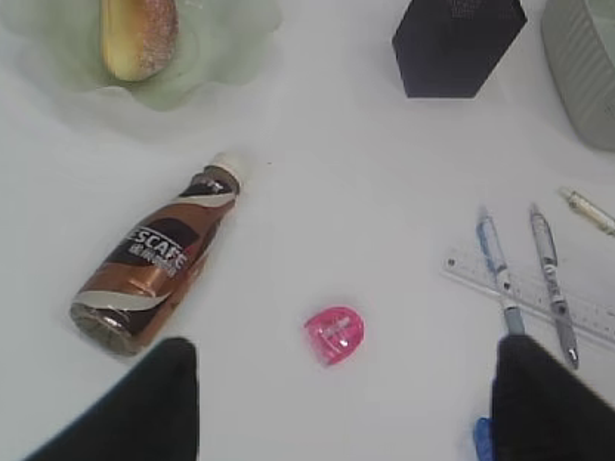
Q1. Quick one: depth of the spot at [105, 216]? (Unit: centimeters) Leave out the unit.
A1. 55.4

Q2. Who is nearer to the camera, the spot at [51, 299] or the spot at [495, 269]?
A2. spot at [51, 299]

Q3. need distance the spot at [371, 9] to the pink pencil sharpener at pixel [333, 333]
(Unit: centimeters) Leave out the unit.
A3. 35.0

